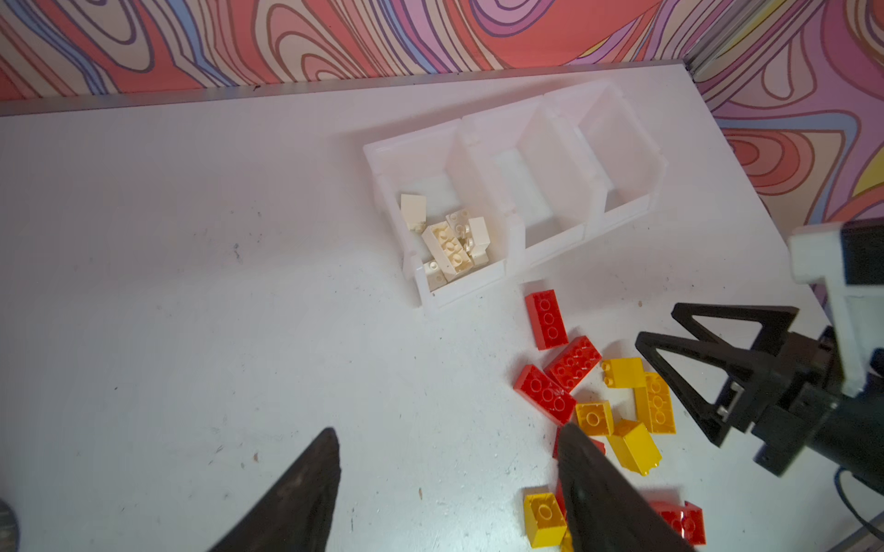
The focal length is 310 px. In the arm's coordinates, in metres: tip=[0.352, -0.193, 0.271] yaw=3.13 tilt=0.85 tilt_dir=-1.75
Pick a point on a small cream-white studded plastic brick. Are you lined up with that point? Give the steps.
Small cream-white studded plastic brick: pixel (412, 204)
Going straight down, the gripper lands at: (396, 412)
Offset right in the picture ≈ 0.008 m
Offset up in the picture ≈ 0.227 m
Picture right, in the arm's axes = (cos(yaw), sin(yaw)) = (cos(3.13), sin(3.13)) = (-1.000, 0.012)
Picture up, in the arm's axes = (-sin(yaw), cos(yaw)) = (-0.012, -1.000)
Move = offset right × picture right + offset up × picture up = 0.008 × (-1.000, 0.012) + 0.227 × (-0.012, -1.000) = (-0.011, -0.227) m
Goal = tip + move = (0.352, -0.193) + (-0.011, -0.227) = (0.341, -0.420) m
Distance to move = √((-0.011)² + (-0.227)²) = 0.227 m
Lined up (within 0.02 m)? 0.227 ≥ 0.02, so no
